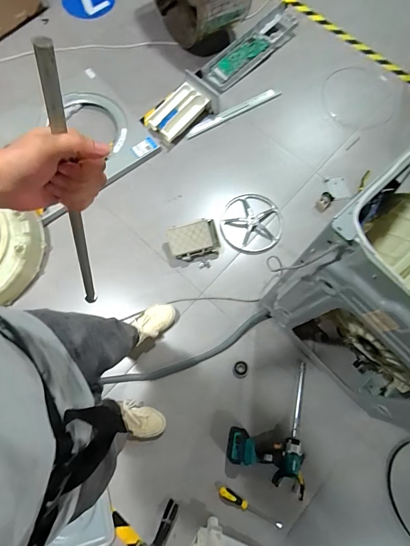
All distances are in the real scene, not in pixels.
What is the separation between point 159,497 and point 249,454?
34.2cm

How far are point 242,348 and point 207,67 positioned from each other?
133.1 cm

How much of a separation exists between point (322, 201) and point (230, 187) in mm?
413

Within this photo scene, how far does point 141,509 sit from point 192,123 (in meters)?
1.561

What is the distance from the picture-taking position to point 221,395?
1265mm

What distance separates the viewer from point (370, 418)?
3.939 feet

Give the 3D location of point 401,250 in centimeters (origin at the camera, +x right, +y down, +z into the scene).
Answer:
(42.1, -4.9, 71.4)

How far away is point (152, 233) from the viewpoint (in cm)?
146.0

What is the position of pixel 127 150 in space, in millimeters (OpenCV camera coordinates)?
(-351, -552, 1497)

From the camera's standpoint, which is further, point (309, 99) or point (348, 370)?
point (309, 99)

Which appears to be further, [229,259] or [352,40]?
[352,40]

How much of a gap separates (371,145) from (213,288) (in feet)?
3.699

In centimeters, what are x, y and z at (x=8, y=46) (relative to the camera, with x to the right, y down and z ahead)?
(-94.6, -108.9, 160.0)

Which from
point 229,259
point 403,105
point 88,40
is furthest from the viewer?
point 88,40

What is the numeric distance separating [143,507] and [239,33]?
86.03 inches

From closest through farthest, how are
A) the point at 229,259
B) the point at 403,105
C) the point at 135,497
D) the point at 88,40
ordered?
the point at 135,497 → the point at 229,259 → the point at 403,105 → the point at 88,40

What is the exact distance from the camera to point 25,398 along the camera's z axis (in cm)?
33.1

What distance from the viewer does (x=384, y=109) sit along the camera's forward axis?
1594mm

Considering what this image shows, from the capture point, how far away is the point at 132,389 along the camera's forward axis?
1256 mm

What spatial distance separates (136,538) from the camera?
109.0 centimetres

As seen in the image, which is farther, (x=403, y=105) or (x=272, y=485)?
(x=403, y=105)

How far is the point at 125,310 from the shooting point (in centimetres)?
142.0

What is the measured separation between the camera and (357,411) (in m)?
1.225
